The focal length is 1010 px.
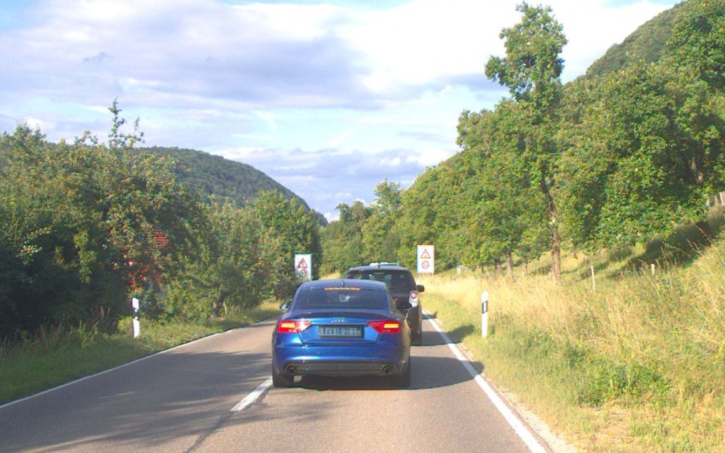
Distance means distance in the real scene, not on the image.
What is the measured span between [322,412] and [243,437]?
189cm

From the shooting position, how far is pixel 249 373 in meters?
15.5

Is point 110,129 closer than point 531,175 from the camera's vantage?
Yes

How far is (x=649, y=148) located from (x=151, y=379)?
18.2m

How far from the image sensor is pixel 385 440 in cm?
901

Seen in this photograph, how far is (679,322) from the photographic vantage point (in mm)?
15226

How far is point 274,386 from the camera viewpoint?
44.5ft

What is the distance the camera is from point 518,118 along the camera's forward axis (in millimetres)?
35621

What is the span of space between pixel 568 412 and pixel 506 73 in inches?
1073

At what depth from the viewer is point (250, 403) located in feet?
38.5

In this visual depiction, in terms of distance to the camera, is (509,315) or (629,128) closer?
(509,315)

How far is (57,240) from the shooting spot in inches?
1018

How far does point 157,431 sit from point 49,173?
2240 cm

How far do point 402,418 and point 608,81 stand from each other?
70.2 feet

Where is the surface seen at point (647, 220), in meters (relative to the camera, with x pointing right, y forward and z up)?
(8.52, 29.64, 0.17)

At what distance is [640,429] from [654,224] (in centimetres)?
2148

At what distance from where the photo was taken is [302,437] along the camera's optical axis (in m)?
9.30

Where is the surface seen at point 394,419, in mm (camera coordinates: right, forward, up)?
(325, 10382, -1914)

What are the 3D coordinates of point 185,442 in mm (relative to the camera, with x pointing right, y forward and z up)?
(-1584, 9104, -1848)

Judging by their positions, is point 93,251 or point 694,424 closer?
point 694,424

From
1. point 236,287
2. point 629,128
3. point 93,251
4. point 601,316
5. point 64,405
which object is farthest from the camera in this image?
point 236,287

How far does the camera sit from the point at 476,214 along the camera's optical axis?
159 ft

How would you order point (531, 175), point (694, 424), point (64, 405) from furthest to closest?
point (531, 175) → point (64, 405) → point (694, 424)
